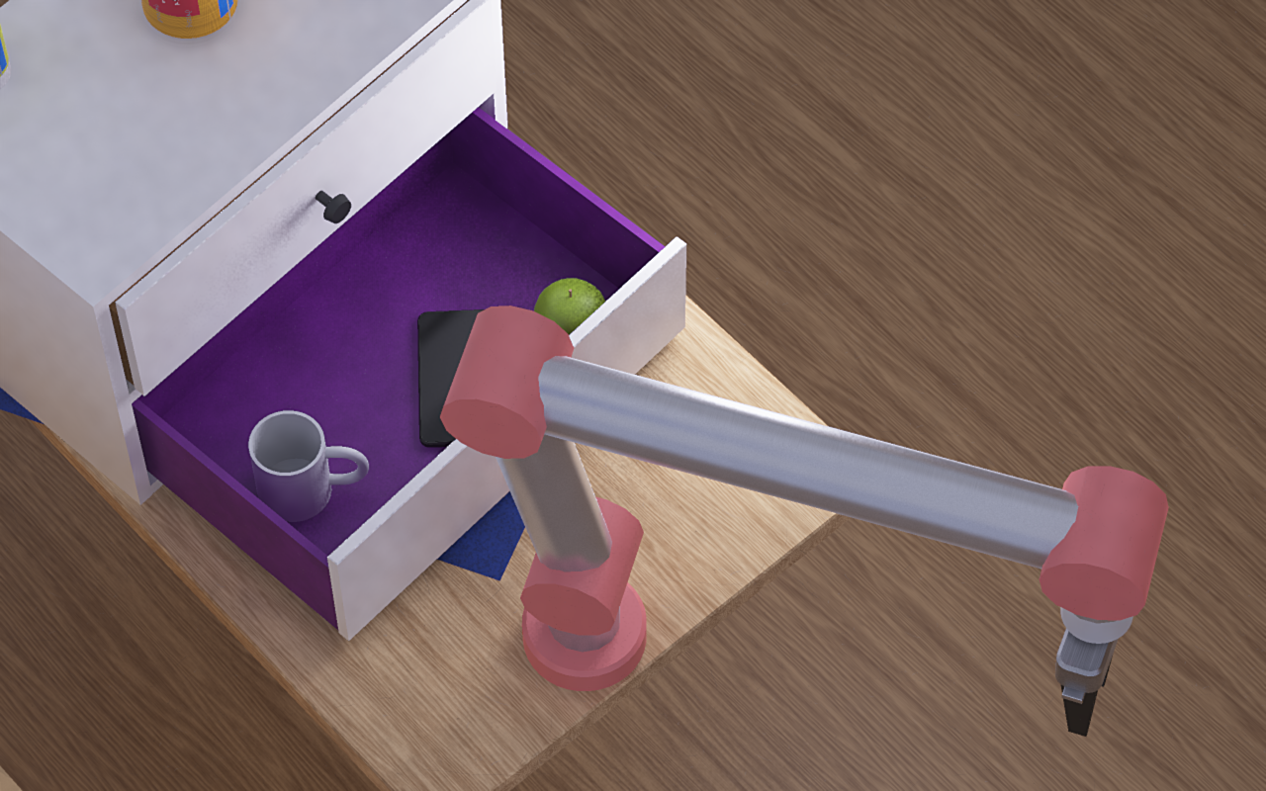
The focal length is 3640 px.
> Measure the straight-line distance from the surface at <33, 277> to the mug located at <297, 465>. [m] Return JSON.
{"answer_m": 0.34}
> What's the depth to the mug located at <297, 465> in m? Return JSON.
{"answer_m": 3.29}
> How far away from the viewer does the surface at <33, 277> sit in m? Return JSON.
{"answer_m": 3.08}
> Range to the surface at <769, 170> in m? Return JSON.
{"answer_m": 4.25}
> Quick one: depth of the surface at <588, 354> in m? Return JSON.
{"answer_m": 3.24}
> Which is closer to the camera if you compare the surface at <515, 119> and the surface at <499, 112>? Return JSON.
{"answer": "surface at <499, 112>"}
> What is the depth value of the surface at <90, 500> in m? Return JSON.
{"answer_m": 4.02}
> Compute the norm of the vector from the surface at <588, 354> to the surface at <90, 500>. [m] Return JSON.
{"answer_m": 0.97}
